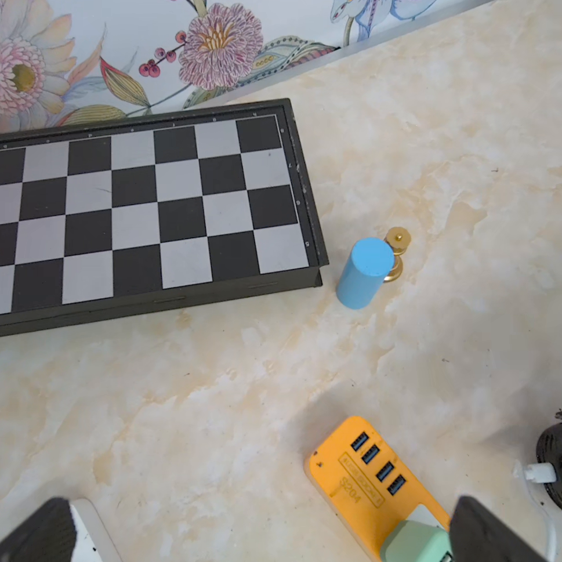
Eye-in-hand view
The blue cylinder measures 2.8 cm across.
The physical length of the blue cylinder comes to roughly 5.8 cm.
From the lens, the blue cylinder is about 26.6 cm away.
